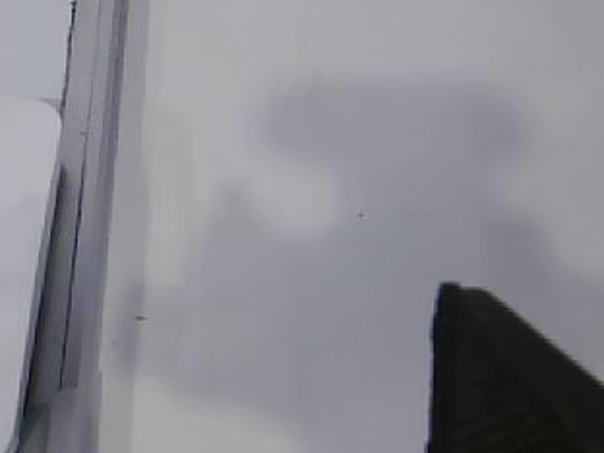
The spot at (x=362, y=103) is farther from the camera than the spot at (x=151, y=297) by 5.1 cm.
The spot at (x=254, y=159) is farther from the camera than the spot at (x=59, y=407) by 7.6 cm.
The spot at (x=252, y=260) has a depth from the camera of 34.5 cm.
